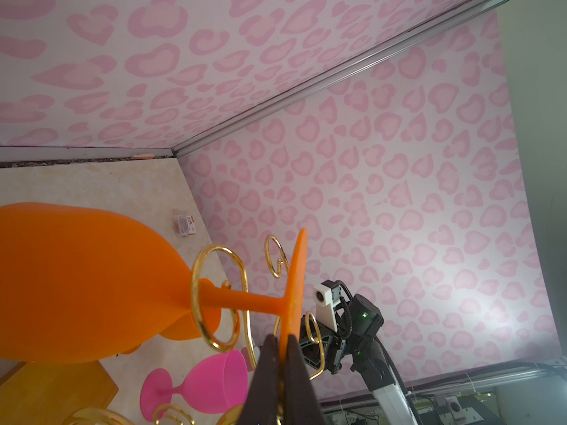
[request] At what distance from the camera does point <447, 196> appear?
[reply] Approx. 726mm
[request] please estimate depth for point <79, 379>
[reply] Approx. 312mm
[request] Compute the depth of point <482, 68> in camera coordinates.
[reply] Approx. 636mm
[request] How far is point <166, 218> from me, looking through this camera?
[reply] Approx. 601mm
